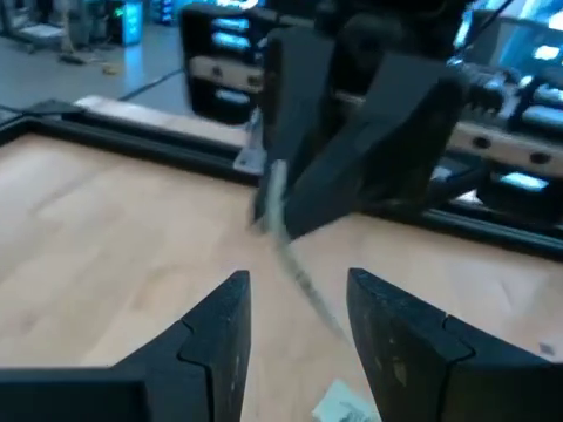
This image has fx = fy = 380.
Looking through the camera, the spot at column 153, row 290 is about 30.2 centimetres away.
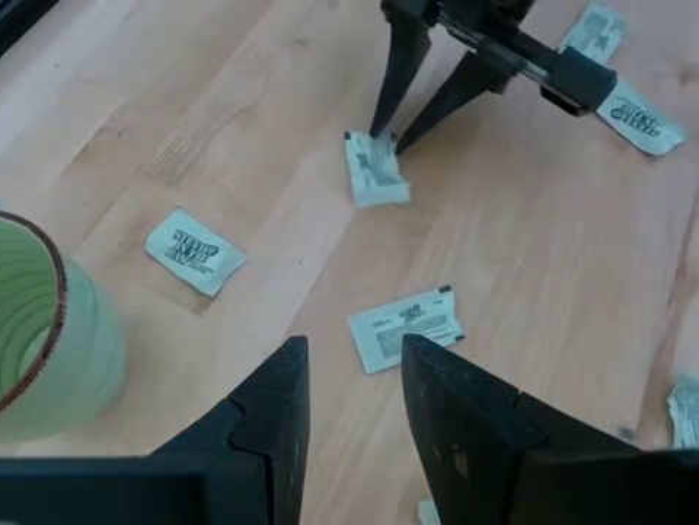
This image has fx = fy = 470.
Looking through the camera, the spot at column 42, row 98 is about 32.2 centimetres away.
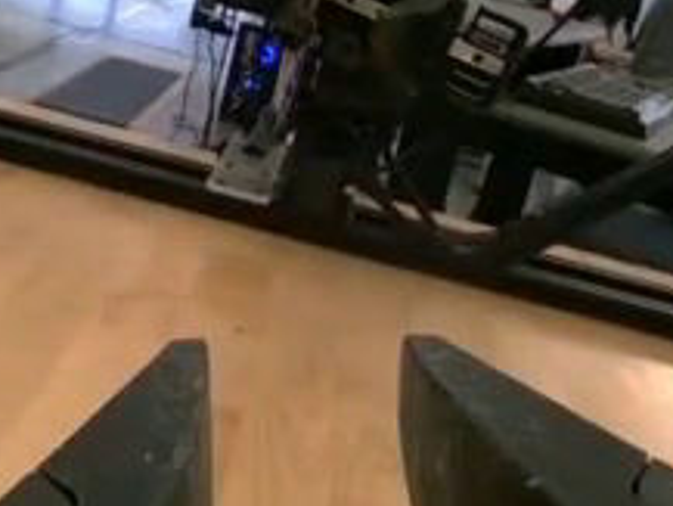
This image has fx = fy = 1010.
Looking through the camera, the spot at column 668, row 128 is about 131.5 centimetres away.
